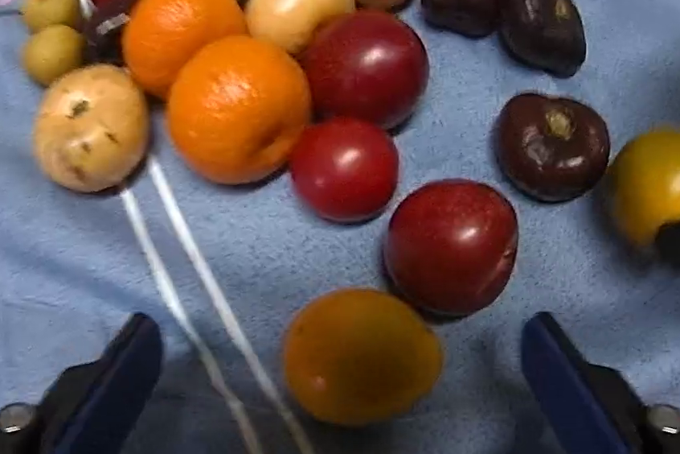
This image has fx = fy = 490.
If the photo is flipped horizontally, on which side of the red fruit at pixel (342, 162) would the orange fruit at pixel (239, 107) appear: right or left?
right
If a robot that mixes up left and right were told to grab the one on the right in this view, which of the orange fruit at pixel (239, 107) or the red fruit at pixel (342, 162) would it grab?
the orange fruit
